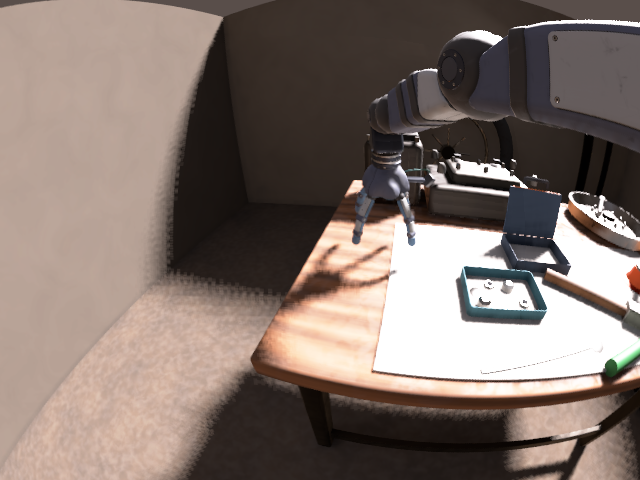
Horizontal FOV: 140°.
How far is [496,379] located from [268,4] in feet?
10.154

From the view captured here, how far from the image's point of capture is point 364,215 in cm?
52.7

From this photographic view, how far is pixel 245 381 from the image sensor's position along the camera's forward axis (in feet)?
3.727

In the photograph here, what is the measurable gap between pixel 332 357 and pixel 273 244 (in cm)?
191.4

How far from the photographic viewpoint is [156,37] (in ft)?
4.478

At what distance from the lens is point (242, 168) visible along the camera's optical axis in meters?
2.933

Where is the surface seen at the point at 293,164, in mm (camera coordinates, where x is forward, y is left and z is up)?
(2723, 285, 812)

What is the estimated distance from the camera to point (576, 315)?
345 millimetres

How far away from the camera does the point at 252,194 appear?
308.3cm

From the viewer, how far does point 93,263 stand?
1.288 metres

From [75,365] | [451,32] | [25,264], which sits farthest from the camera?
[451,32]

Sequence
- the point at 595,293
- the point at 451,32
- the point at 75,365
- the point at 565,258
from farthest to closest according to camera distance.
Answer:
the point at 451,32 → the point at 75,365 → the point at 565,258 → the point at 595,293

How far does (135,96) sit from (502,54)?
7.147ft

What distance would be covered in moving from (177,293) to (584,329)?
7.096 ft

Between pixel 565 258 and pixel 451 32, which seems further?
pixel 451 32

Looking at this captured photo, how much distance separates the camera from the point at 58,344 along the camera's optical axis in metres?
0.966

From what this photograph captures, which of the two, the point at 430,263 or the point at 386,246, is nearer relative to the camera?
the point at 430,263

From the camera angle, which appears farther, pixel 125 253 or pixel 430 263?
pixel 125 253

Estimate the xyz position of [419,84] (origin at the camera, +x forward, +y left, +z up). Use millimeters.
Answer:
(245, -113, 176)

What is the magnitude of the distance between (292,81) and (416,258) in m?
2.362

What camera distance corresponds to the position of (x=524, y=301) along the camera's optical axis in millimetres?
406

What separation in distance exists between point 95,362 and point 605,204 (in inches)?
119.08

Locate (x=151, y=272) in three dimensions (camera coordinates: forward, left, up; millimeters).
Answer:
(1814, 1373, -265)
